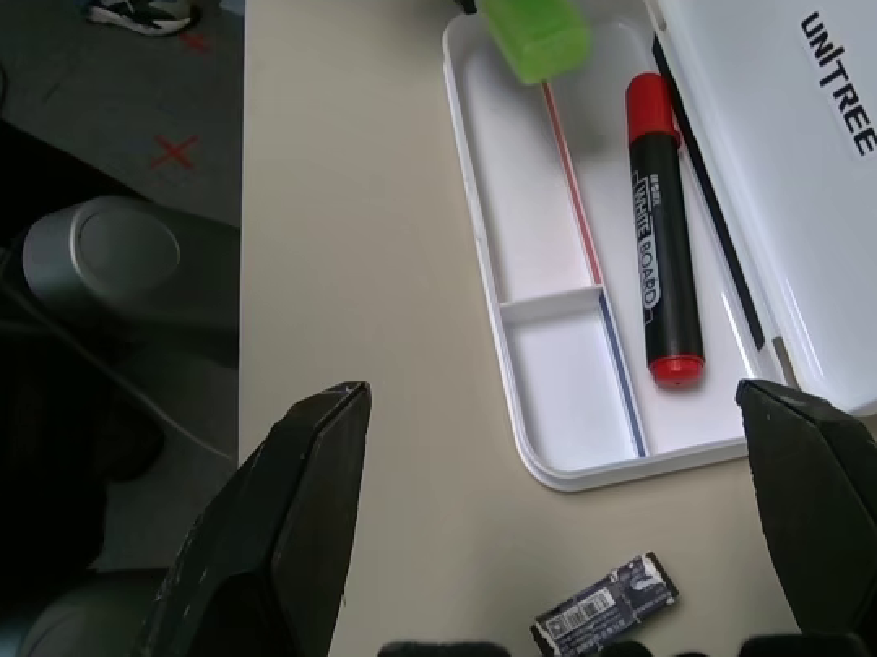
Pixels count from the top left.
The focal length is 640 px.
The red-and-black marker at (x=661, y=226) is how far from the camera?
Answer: 21.9 cm.
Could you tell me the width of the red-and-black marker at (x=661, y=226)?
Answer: 1.6 cm.
